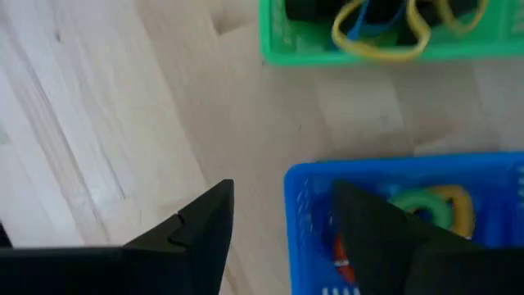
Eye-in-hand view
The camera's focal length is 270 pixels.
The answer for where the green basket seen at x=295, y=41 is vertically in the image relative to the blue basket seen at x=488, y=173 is up.
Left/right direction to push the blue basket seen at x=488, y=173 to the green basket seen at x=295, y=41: left.
